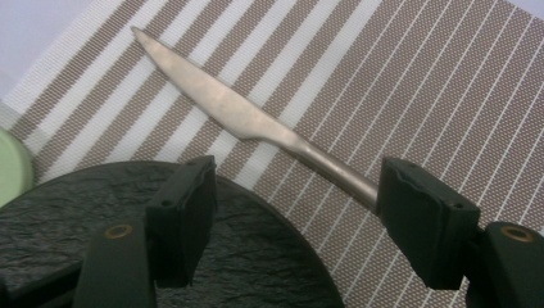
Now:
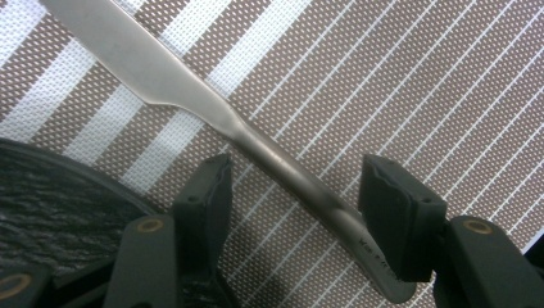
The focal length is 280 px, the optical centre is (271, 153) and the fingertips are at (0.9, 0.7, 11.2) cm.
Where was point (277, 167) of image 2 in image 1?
[332, 171]
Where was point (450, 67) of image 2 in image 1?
[453, 110]
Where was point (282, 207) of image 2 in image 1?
[341, 202]
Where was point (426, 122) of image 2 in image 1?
[446, 147]
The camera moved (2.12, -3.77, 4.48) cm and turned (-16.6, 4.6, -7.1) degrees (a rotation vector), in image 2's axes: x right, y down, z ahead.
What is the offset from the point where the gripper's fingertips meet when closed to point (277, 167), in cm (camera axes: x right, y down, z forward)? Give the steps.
Same point in image 1: (332, 171)
Lens distortion: small
Without the rotation = (332, 171) rotated by (16.6, -4.6, 7.1) degrees = (312, 95)
Shift in y = 95 − 167 = -72 px
Pixels from centre = 95 − 153 = -58 px
Depth = (focal length × move down − pixels from centre × move ahead) / shift = (280 × (-3.77) − (-58) × 4.48) / (-72) = (-1055.6 − (-259.84)) / (-72) = -795.76 / (-72) = 11.1 cm
Right of the camera = (x − centre x) × depth / focal length = (277 − 271) × 11.1 / 280 = 0.2 cm
Down from the camera = (y − centre y) × depth / focal length = (167 − 153) × 11.1 / 280 = 0.6 cm
From the fingertips = (right, down, depth) − fingertips = (0.2, 0.6, 11.1) − (0.9, 0.7, 11.2) = (-0.7, -0.1, -0.1) cm
Between the fingers? yes
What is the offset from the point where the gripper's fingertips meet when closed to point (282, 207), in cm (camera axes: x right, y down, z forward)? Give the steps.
Same point in image 1: (341, 202)
Lens distortion: small
Without the rotation = (341, 202) rotated by (16.6, -4.6, 7.1) degrees = (315, 127)
Shift in y = 127 − 207 = -80 px
Pixels from centre = 127 − 153 = -26 px
Depth = (focal length × move down − pixels from centre × move ahead) / shift = (280 × (-3.77) − (-26) × 4.48) / (-80) = (-1055.6 − (-116.48)) / (-80) = -939.12 / (-80) = 11.7 cm
Right of the camera = (x − centre x) × depth / focal length = (282 − 271) × 11.7 / 280 = 0.5 cm
Down from the camera = (y − centre y) × depth / focal length = (207 − 153) × 11.7 / 280 = 2.3 cm
From the fingertips = (right, down, depth) − fingertips = (0.5, 2.3, 11.7) − (0.9, 0.7, 11.2) = (-0.4, 1.6, 0.5) cm
Between the fingers? maybe
